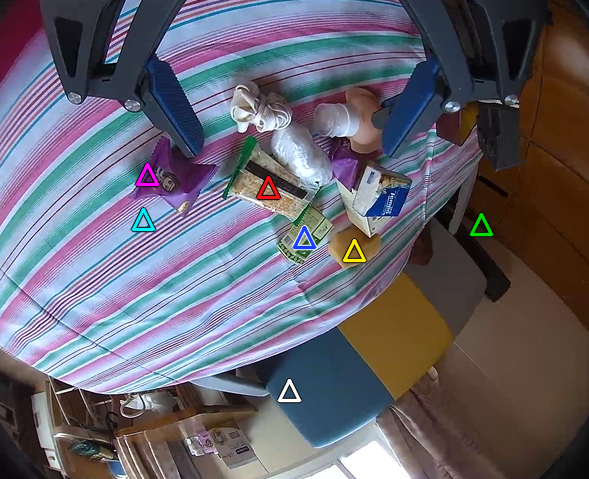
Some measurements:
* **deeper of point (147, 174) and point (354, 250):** point (354, 250)
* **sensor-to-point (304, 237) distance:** 25.7 centimetres
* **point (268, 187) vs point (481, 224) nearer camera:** point (268, 187)
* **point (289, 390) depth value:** 70.4 centimetres
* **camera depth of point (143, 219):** 16.7 centimetres
